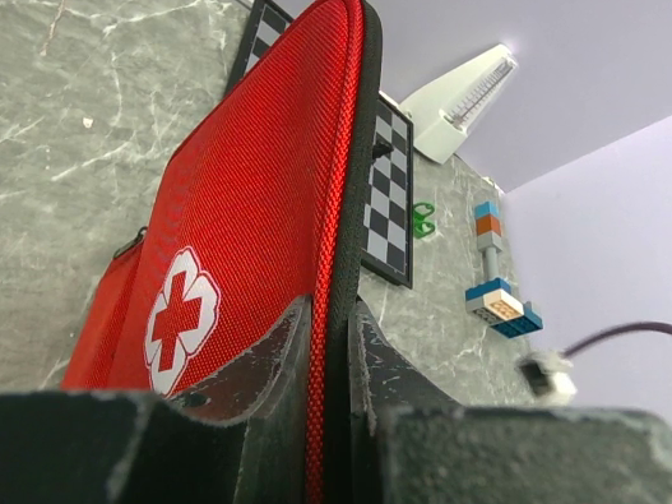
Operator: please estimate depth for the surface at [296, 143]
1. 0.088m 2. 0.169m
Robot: 2.
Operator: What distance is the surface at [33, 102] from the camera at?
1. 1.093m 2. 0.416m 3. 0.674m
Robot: 2.
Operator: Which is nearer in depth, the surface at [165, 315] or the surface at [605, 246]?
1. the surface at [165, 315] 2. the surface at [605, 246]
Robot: 1.
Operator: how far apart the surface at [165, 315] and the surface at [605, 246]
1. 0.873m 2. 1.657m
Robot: 1.
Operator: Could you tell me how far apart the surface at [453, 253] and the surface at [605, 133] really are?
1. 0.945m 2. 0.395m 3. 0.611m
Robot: 2.
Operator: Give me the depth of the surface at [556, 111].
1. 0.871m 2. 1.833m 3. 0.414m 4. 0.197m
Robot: 1.
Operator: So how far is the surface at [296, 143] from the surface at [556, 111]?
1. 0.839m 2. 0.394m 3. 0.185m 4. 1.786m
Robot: 1.
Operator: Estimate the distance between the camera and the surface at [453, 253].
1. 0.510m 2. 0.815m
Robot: 2.
